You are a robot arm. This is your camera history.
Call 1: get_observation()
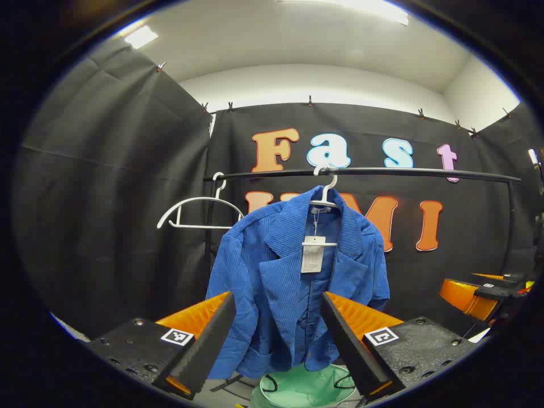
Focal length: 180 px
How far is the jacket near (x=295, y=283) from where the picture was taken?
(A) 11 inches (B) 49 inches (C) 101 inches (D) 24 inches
A

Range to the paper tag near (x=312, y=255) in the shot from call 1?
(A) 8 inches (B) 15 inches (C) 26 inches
B

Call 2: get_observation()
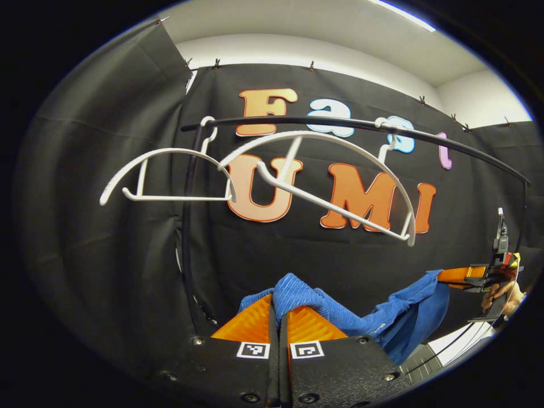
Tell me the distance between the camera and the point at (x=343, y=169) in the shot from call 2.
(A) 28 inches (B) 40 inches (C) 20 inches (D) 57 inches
A

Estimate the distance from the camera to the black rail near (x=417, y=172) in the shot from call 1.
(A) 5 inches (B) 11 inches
B

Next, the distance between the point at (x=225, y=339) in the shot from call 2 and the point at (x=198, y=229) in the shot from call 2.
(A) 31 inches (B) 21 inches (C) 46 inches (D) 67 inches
A

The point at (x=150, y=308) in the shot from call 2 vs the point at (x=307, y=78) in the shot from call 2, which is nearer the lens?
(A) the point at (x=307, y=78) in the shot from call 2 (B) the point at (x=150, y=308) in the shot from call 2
B

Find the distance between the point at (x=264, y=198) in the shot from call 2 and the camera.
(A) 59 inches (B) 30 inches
B

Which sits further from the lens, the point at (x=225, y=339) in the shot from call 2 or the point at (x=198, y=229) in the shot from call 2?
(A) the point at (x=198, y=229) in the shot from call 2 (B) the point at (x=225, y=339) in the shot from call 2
A

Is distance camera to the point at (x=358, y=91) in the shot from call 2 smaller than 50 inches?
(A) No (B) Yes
B

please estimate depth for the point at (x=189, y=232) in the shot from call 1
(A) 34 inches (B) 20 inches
A

